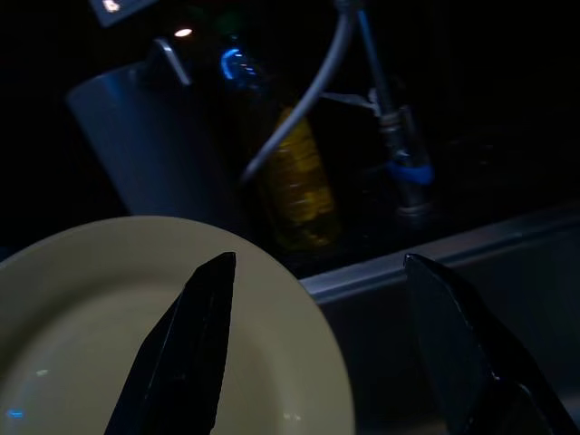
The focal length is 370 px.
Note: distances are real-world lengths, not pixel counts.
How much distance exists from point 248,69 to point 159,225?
0.802ft

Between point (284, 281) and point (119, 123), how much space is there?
247 millimetres

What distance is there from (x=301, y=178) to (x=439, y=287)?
33.5 cm

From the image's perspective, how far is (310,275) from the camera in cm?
39.1

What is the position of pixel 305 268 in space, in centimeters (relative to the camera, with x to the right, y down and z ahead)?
(1.6, 6.2, 39.7)

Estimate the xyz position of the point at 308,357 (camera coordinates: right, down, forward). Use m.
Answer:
(0.009, 0.074, 0.184)

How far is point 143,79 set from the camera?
328 mm

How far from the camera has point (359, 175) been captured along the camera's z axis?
0.453m

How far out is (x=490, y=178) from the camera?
0.416m

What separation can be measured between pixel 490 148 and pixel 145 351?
0.452m

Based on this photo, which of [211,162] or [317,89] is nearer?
[317,89]

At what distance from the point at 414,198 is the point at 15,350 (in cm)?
34.8

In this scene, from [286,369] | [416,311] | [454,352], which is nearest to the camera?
[454,352]

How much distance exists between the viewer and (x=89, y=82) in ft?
1.096

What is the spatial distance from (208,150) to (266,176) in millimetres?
76

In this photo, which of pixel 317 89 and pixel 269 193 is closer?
pixel 317 89

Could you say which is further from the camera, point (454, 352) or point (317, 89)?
point (317, 89)

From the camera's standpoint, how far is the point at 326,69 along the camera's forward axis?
11.12 inches

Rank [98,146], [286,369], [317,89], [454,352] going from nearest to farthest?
[454,352]
[286,369]
[317,89]
[98,146]

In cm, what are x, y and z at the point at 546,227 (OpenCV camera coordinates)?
(23.5, 1.6, 33.8)

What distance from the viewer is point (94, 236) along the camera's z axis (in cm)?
18.4

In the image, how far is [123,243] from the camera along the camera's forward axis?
18.7cm

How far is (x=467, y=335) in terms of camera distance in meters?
0.074
